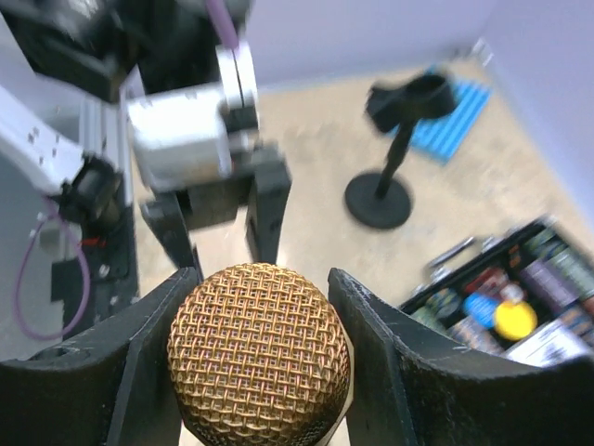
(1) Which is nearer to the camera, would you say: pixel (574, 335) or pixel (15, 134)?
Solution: Pixel (15, 134), by the look of it.
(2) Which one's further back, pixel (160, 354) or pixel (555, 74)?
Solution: Looks like pixel (555, 74).
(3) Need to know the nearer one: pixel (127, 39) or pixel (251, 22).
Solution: Pixel (127, 39) is nearer the lens.
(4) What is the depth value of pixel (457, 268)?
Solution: Somewhere near 61.8 cm.
